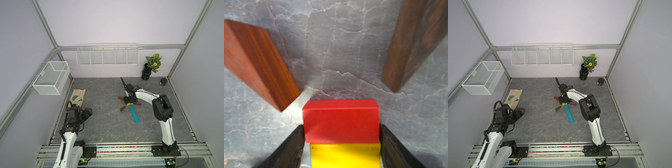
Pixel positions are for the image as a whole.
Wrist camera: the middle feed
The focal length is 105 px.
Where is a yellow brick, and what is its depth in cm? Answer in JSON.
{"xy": [345, 156], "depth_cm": 8.4}
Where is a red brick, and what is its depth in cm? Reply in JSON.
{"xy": [340, 120], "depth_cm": 8.0}
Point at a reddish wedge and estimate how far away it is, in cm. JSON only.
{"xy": [250, 62], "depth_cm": 6.3}
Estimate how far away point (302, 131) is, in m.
0.088
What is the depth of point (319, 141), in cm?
8.4
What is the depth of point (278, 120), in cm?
10.0
